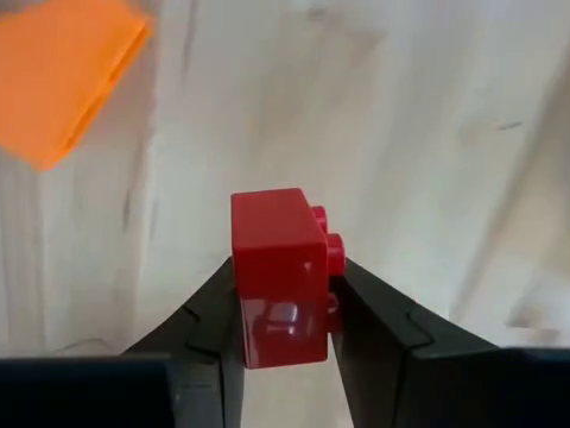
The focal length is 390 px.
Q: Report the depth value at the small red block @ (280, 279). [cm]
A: 8.0 cm.
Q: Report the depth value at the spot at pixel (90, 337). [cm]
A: 19.6 cm.
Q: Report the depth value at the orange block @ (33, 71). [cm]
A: 11.6 cm.
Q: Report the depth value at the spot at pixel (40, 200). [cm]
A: 16.3 cm.
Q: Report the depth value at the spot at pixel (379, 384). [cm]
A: 7.0 cm.
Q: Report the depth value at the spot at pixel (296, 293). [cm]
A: 8.1 cm.
